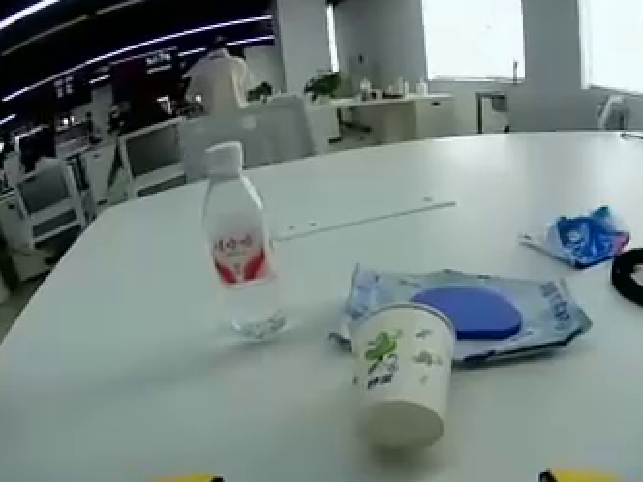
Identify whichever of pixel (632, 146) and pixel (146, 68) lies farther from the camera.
pixel (146, 68)
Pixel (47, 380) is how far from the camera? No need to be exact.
36 centimetres
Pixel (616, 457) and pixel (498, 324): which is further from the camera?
pixel (498, 324)
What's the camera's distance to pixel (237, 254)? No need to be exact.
33 centimetres
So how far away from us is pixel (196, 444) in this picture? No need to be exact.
26 centimetres
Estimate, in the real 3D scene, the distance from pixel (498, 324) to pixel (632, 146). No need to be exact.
125 centimetres
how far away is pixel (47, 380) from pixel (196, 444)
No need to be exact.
23 centimetres
